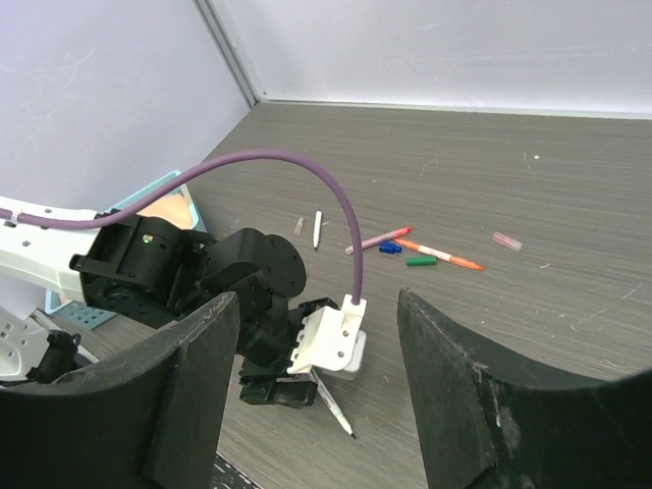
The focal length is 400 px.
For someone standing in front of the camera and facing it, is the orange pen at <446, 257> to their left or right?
left
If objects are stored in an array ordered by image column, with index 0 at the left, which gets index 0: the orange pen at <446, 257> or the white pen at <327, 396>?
the white pen
